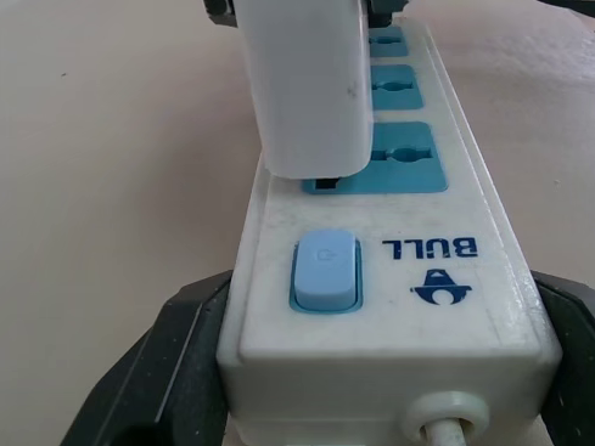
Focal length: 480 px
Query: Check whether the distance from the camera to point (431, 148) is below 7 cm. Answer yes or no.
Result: no
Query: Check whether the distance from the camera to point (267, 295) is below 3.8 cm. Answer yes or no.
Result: no
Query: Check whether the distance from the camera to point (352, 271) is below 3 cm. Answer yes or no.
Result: no
